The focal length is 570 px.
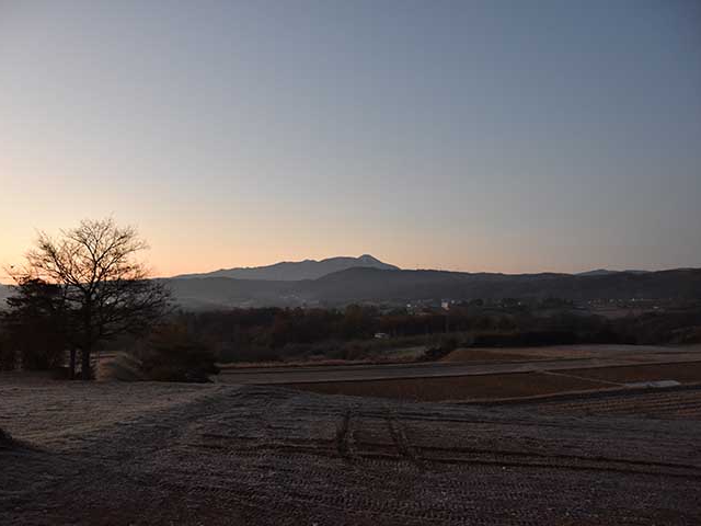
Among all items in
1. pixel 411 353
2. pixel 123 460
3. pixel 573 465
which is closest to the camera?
pixel 123 460

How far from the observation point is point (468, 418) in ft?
61.4

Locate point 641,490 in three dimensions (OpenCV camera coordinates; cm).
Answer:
(590, 462, 1178)

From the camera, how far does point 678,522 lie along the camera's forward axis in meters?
10.1

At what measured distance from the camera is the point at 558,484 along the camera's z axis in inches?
460

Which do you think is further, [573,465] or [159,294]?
[159,294]

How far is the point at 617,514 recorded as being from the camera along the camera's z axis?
33.2 feet

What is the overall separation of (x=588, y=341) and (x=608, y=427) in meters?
61.5

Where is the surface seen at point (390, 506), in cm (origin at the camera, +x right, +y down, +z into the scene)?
(67, 411, 966)

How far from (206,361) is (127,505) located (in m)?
25.2

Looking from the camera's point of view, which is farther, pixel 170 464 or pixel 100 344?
pixel 100 344

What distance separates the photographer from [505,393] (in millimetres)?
29597

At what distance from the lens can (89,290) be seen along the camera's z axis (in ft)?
92.1

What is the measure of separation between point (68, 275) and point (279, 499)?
22607 millimetres

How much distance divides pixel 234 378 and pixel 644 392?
23887 millimetres

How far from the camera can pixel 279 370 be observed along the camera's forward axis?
4182cm

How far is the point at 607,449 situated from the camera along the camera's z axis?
1506 cm

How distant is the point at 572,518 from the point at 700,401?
71.6ft

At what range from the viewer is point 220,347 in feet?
208

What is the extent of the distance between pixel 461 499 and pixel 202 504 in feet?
14.9

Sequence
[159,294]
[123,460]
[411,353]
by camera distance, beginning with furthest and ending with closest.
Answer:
1. [411,353]
2. [159,294]
3. [123,460]

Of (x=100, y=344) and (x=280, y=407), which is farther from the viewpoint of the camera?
(x=100, y=344)

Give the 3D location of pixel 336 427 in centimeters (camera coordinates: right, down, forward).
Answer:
(-38, 454, 1576)
